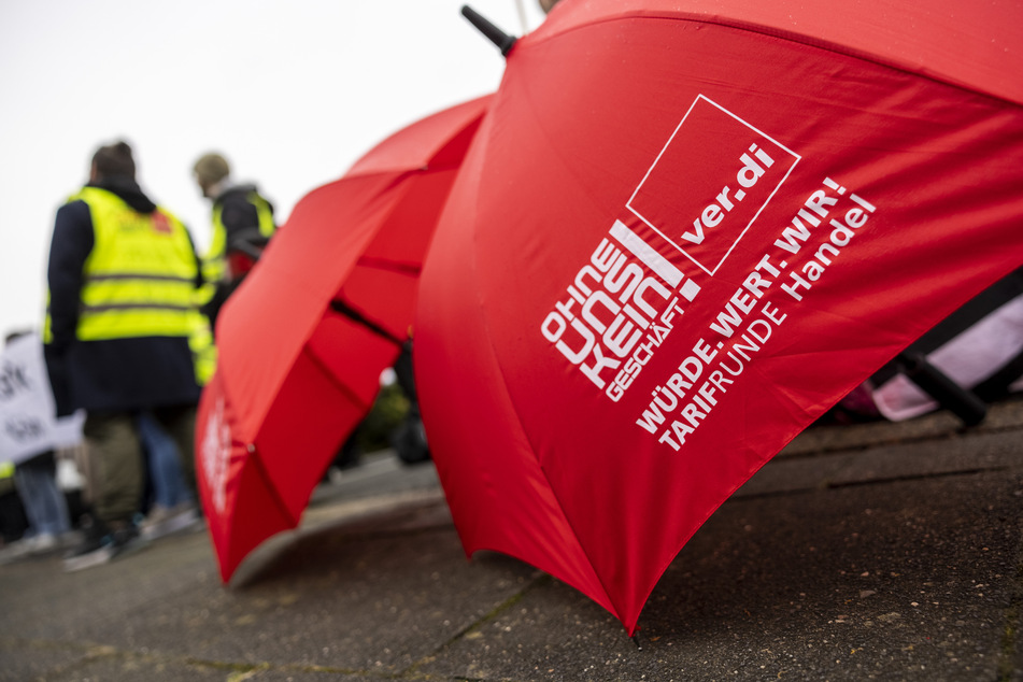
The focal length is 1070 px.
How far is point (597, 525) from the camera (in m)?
2.119
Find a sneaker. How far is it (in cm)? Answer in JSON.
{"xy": [102, 549], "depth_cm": 445.3}
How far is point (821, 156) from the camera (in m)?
1.984
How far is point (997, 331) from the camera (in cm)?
285.4
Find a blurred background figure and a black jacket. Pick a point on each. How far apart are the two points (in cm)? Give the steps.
Blurred background figure: at (121, 339), depth ≈ 423.7 cm
Black jacket: at (115, 356), depth ≈ 420.8 cm
Gap across the image ≈ 6.9 cm
Depth gap = 423.7 - 420.8 = 2.9 cm
Total distance = √(gap across the image² + depth gap²) = √(6.9² + 2.9²) = 7.5 cm
